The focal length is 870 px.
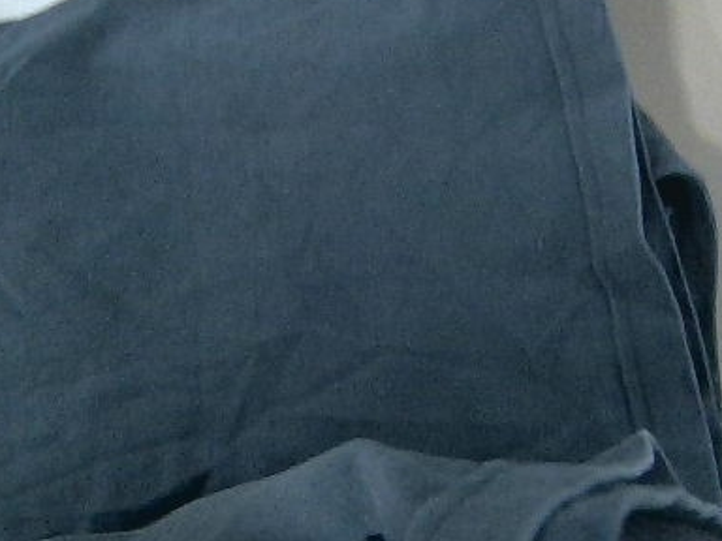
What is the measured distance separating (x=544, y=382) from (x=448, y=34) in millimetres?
130

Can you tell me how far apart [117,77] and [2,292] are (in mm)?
111

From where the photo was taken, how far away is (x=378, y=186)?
319 mm

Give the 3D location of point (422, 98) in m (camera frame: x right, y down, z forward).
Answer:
(0.022, -0.063, 0.318)

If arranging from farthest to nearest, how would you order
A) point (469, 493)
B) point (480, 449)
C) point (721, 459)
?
point (480, 449) → point (721, 459) → point (469, 493)

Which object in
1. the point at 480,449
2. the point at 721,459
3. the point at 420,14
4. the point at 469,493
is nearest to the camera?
the point at 469,493

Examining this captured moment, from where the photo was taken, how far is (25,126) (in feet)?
1.348

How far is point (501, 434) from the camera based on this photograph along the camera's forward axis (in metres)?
0.280

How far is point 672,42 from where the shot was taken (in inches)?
11.86

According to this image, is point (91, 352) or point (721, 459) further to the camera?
point (91, 352)

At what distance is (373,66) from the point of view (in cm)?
32.8

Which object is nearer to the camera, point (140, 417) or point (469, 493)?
point (469, 493)

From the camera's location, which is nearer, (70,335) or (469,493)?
(469,493)

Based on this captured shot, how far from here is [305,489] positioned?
0.612ft

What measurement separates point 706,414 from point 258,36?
0.738 ft

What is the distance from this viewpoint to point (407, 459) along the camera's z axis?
177mm

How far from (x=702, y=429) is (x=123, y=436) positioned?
22.2 cm

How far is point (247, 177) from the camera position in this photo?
0.350m

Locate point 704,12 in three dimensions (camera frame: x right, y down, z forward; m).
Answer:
(0.117, -0.088, 0.298)

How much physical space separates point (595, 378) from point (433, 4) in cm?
14.8

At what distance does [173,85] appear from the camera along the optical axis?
14.85 inches

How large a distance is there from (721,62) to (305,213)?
0.155m

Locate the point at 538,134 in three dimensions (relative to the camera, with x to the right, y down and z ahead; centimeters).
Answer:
(6.0, -4.6, 29.4)
